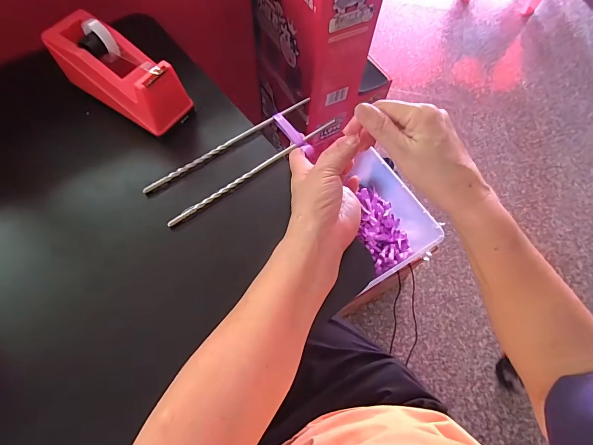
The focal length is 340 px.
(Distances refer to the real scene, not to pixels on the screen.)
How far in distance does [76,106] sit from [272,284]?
43.4 centimetres

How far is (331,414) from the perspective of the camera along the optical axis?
45.9 centimetres

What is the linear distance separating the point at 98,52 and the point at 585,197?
169.2 cm

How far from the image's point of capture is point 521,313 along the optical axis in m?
0.31

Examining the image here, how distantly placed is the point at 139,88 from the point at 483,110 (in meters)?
1.62

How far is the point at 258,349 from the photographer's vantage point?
0.25 metres

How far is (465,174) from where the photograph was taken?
0.915 feet

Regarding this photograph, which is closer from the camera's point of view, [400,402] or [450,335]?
[400,402]

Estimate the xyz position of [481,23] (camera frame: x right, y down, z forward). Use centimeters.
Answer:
(103.8, -111.7, 189.7)

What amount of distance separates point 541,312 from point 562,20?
250.5 cm

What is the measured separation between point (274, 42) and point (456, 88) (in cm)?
128.2

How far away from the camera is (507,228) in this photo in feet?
0.93

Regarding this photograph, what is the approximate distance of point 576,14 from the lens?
2.01m

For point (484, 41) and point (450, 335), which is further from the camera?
point (484, 41)

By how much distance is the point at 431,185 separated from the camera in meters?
0.29

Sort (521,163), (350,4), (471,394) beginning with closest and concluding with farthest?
(350,4), (471,394), (521,163)

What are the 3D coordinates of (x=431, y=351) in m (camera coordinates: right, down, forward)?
(0.416, 0.400, 1.044)

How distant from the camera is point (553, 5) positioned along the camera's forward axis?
2044 millimetres

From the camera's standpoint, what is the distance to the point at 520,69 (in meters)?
1.86

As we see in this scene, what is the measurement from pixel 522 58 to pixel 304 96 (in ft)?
6.42

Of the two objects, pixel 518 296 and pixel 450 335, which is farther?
pixel 450 335

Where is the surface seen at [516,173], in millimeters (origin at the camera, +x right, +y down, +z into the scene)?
(896, -200, 1375)

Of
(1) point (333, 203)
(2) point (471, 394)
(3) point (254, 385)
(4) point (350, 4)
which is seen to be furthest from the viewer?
(2) point (471, 394)
